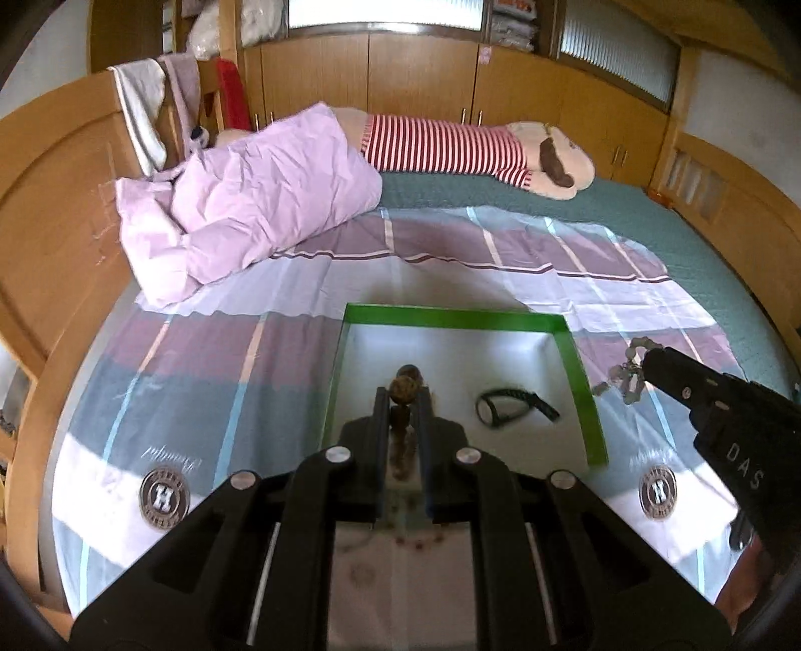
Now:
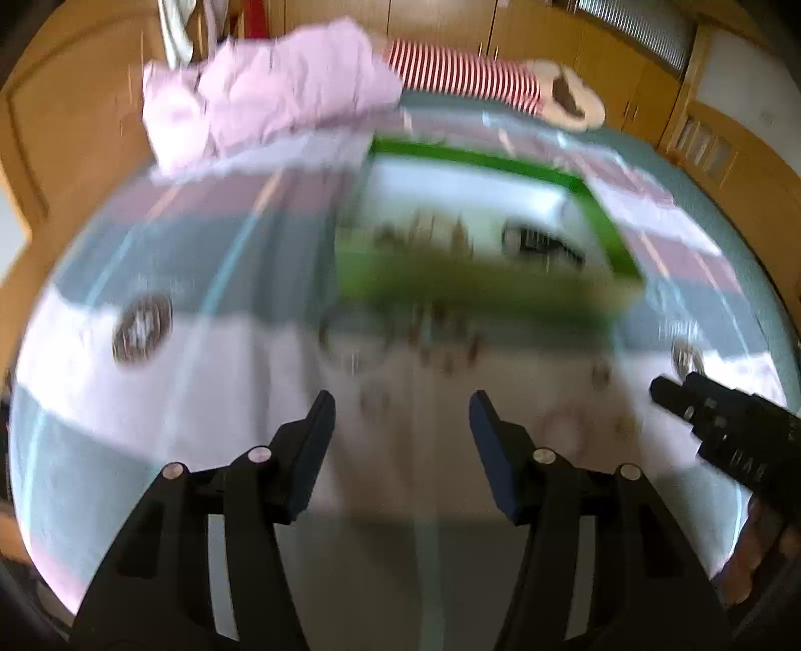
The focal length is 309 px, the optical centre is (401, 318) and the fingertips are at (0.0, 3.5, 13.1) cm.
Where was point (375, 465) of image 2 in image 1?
[364, 616]
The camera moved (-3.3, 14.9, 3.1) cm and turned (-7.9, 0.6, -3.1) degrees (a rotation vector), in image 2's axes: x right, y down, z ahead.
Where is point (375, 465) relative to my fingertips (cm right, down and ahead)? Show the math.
Match in image 1: (364, 616)
Lens distortion: too large to triangulate
Depth ~ 18.9 cm
Right of the camera ~ -1.7 cm
Down from the camera ~ 9.8 cm
Offset = (right, down, depth) - fingertips = (-1.7, 9.8, 18.9) - (0.0, 3.5, 13.1) = (-1.7, 6.3, 5.8) cm
If I closed now, would that point be between the fingertips? no
